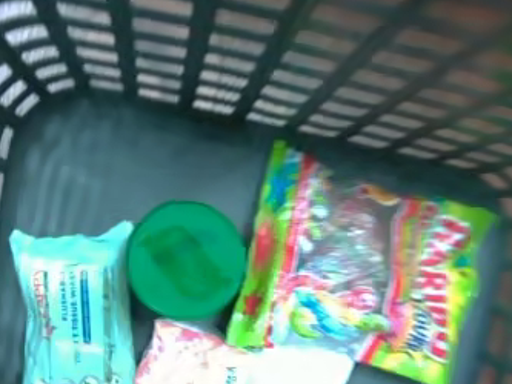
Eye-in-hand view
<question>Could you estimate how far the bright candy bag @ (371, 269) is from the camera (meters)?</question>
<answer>approximately 0.332 meters</answer>
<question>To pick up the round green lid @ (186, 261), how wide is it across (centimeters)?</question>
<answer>approximately 6.5 centimeters</answer>
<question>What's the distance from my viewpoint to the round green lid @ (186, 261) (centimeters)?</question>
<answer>approximately 27.8 centimeters</answer>
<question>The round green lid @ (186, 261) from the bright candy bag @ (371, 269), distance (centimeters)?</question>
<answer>approximately 13.0 centimeters</answer>
